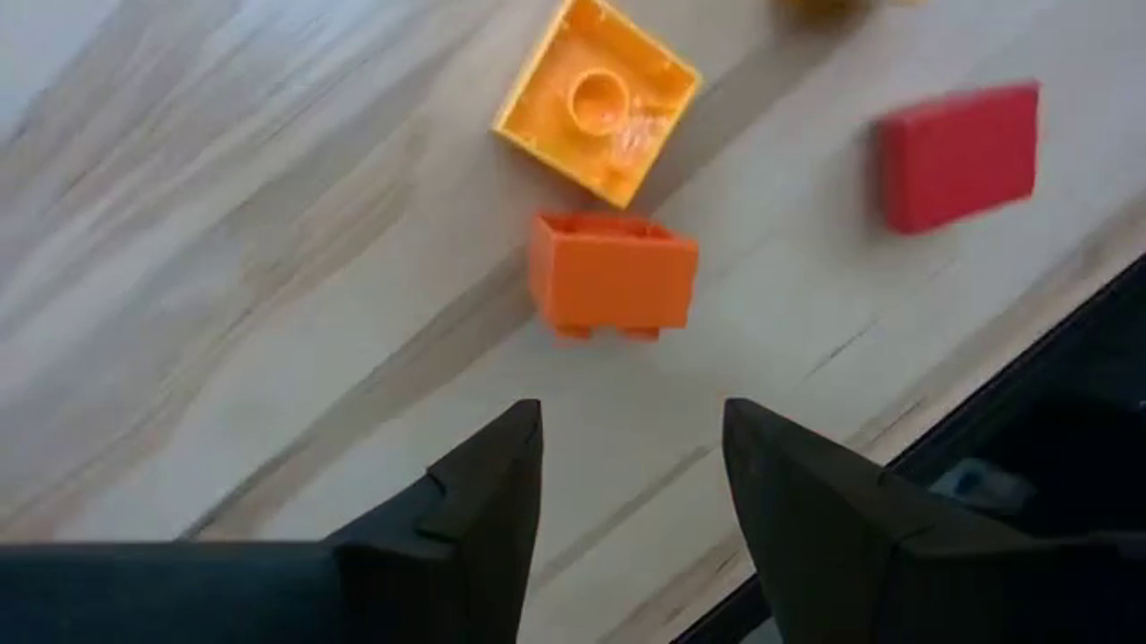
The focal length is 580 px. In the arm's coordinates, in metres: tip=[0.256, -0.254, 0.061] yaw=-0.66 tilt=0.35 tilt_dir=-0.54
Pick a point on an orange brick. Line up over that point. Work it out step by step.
Orange brick: at (611, 274)
Spot straight below the gripper: (549, 341)
Gap right in the image ≈ 0.003 m
Gap up in the image ≈ 0.026 m
Image right, in the arm's axes = (cos(yaw), sin(yaw)) = (cos(-0.66), sin(-0.66)) = (0.790, -0.613)
Image up, in the arm's axes = (-sin(yaw), cos(yaw)) = (0.613, 0.790)
Move = gap right · image right + gap up · image up = 0.003 · (0.790, -0.613) + 0.026 · (0.613, 0.790) = (0.018, 0.019) m
Target = tip + move = (0.256, -0.254) + (0.018, 0.019) = (0.274, -0.235) m
Distance to move = √(0.018² + 0.019²) = 0.026 m
Lined up to begin with (within 0.02 m)? 0.026 ≥ 0.02, so no
